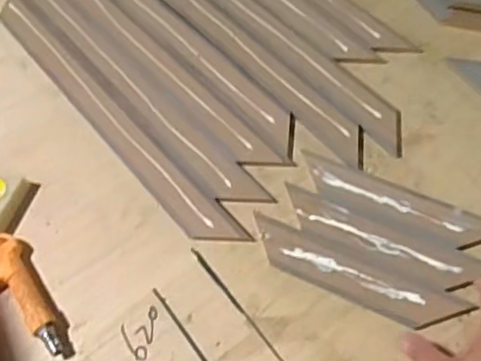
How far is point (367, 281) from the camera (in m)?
0.540
